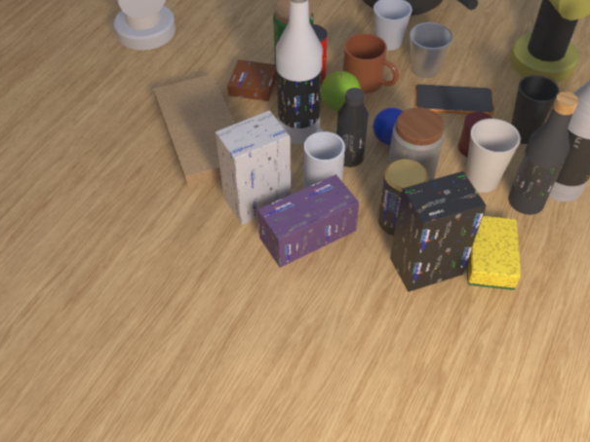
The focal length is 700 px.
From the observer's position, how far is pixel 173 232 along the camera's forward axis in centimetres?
114.8

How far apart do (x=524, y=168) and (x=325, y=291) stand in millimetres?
368

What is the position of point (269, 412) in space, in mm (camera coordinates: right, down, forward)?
(-35, 261, 962)

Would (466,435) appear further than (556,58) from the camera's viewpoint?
No

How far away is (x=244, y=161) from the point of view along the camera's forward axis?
41.02 inches

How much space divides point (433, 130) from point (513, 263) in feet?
0.773

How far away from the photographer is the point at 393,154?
1142mm

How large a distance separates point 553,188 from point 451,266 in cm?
25.5

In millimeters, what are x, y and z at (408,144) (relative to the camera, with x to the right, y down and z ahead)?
(177, -120, 1100)

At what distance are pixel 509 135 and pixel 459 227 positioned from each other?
25.6 centimetres

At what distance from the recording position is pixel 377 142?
4.159 feet

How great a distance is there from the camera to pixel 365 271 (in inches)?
43.32

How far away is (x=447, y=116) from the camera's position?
1308 mm

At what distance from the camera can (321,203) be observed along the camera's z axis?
1084 mm

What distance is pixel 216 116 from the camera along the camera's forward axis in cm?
126.9
